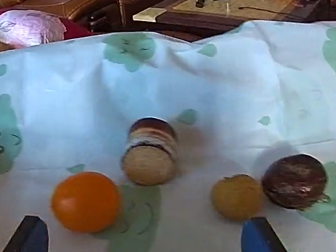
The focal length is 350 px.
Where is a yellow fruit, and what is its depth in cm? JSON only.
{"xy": [236, 197], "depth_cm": 18.3}
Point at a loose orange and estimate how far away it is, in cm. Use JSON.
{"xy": [86, 201], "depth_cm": 18.6}
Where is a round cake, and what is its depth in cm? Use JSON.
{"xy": [151, 158], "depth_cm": 21.3}
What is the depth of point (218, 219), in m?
0.193
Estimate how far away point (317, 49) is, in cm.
24.2
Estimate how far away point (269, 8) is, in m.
1.517
